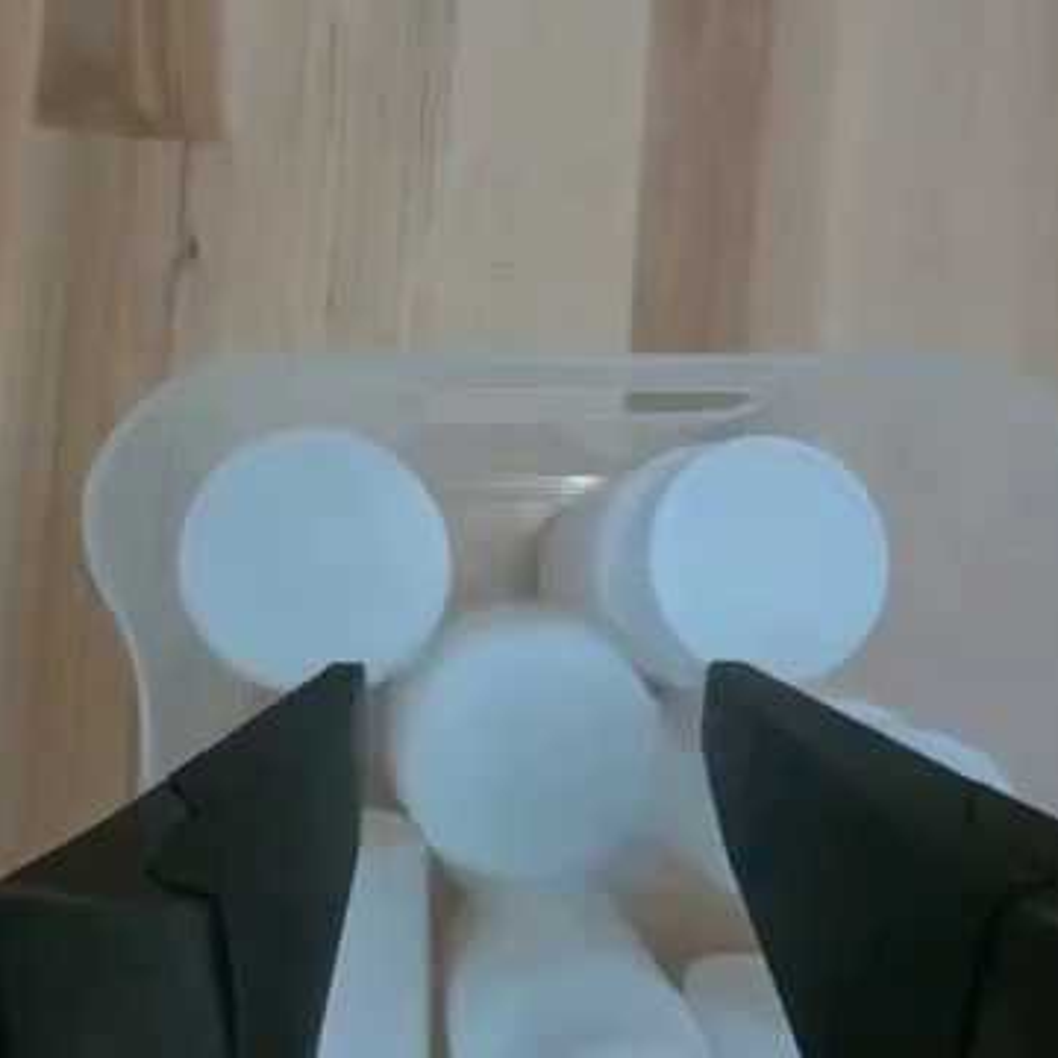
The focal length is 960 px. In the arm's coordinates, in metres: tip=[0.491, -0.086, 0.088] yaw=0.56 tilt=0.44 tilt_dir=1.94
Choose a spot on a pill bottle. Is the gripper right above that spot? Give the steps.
Pill bottle: at (527, 745)
Where the gripper would land: (511, 682)
Error right in the picture ≈ 0.003 m
Error up in the picture ≈ -0.009 m
Picture right, in the arm's axes = (cos(yaw), sin(yaw)) = (cos(0.56), sin(0.56)) = (0.847, 0.531)
Picture up, in the arm's axes = (-sin(yaw), cos(yaw)) = (-0.531, 0.847)
Move = error right × picture right + error up × picture up = 0.003 × (0.847, 0.531) + (-0.009) × (-0.531, 0.847) = (0.007, -0.006) m
Goal = tip + move = (0.491, -0.086) + (0.007, -0.006) = (0.498, -0.092) m
Distance to move = √(0.007² + (-0.006)²) = 0.009 m
Lined up (within 0.02 m)? 0.009 < 0.02, so yes
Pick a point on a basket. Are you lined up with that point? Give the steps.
Basket: at (1033, 468)
Where the gripper would land: (511, 682)
Error right in the picture ≈ 0.131 m
Error up in the picture ≈ 0.042 m
Picture right, in the arm's axes = (cos(yaw), sin(yaw)) = (cos(0.56), sin(0.56)) = (0.847, 0.531)
Picture up, in the arm's axes = (-sin(yaw), cos(yaw)) = (-0.531, 0.847)
Move = error right × picture right + error up × picture up = 0.131 × (0.847, 0.531) + 0.042 × (-0.531, 0.847) = (0.089, 0.105) m
Goal = tip + move = (0.491, -0.086) + (0.089, 0.105) = (0.580, 0.019) m
Distance to move = √(0.089² + 0.105²) = 0.138 m
Lined up (within 0.02 m)? 0.138 ≥ 0.02, so no
